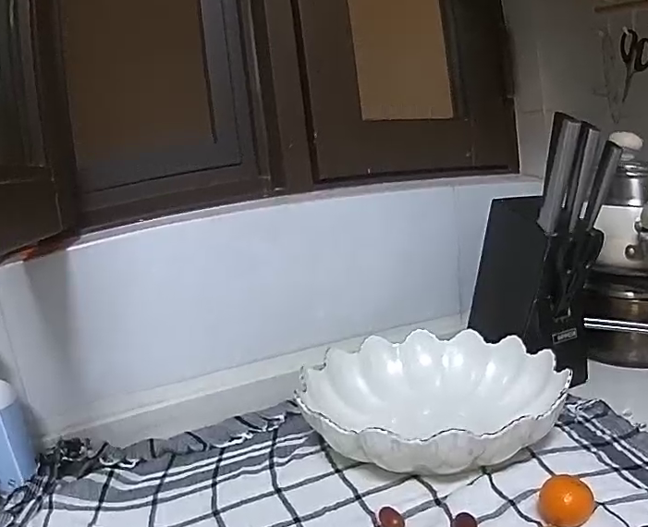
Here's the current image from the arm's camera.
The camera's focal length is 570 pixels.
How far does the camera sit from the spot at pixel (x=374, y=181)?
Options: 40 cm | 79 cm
79 cm
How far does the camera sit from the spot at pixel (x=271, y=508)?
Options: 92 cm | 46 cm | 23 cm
46 cm
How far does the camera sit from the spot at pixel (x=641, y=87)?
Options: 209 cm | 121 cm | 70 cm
70 cm
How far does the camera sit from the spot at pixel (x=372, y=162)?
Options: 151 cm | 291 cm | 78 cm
78 cm
